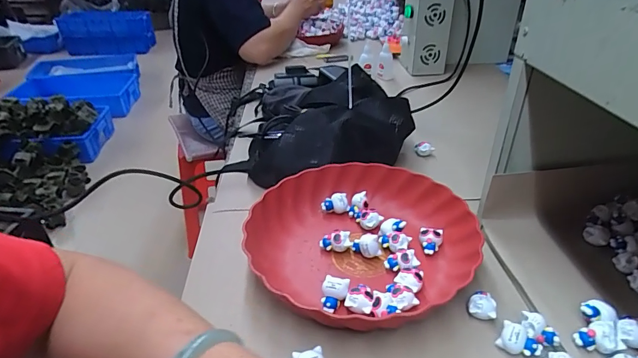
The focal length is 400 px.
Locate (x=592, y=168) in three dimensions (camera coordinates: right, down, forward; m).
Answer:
(0.313, -0.012, 0.434)

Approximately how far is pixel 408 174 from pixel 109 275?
13.67 inches

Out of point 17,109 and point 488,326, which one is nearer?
point 488,326

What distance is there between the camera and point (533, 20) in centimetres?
35.4

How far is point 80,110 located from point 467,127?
7.488ft

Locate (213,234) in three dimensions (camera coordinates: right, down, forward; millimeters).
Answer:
(-133, 71, 527)

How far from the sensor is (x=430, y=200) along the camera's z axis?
491 mm

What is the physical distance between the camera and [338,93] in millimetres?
797

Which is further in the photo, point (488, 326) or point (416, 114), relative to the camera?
point (416, 114)

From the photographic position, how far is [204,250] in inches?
20.68

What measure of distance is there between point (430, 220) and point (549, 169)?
0.484 ft

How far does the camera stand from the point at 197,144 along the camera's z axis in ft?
4.449

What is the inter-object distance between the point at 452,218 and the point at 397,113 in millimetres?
265

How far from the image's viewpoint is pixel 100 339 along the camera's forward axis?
274mm

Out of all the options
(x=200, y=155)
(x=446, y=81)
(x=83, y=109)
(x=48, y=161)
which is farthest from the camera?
(x=83, y=109)

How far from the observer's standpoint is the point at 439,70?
1.062 m

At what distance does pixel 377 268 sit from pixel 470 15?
81.3 cm

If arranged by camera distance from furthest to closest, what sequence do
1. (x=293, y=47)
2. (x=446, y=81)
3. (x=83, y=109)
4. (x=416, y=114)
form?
(x=83, y=109)
(x=293, y=47)
(x=446, y=81)
(x=416, y=114)

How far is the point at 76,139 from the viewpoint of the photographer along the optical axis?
2214 mm

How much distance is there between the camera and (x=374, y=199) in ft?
1.694

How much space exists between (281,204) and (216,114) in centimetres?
83.4

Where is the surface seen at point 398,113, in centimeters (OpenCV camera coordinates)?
(13.6, -11.1, 66.9)

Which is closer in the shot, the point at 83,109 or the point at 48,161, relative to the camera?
the point at 48,161
